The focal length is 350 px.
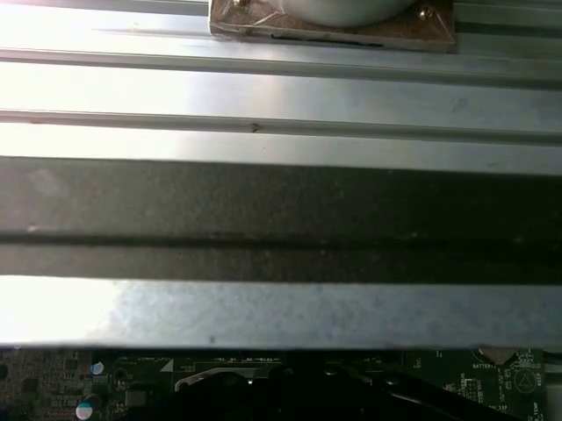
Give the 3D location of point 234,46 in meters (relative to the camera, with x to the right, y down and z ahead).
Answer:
(-0.029, -0.109, 0.225)

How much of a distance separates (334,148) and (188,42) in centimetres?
11.7

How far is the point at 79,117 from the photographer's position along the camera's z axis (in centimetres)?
21.6

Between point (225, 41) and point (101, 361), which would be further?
point (225, 41)

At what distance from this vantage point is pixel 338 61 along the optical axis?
8.90 inches

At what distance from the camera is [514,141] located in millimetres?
225

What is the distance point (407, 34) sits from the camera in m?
0.22

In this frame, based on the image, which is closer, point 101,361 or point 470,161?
point 101,361

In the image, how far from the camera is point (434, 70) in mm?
228

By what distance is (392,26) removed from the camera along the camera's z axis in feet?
0.73

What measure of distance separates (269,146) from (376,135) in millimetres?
69

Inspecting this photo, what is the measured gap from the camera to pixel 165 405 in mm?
91

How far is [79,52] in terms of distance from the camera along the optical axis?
8.72 inches

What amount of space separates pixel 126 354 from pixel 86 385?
0.02m

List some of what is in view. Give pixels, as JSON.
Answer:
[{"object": "case wall", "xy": [281, 218]}]

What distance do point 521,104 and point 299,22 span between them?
15.5 centimetres

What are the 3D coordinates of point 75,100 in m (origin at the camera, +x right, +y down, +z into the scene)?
(-0.127, -0.072, 0.216)
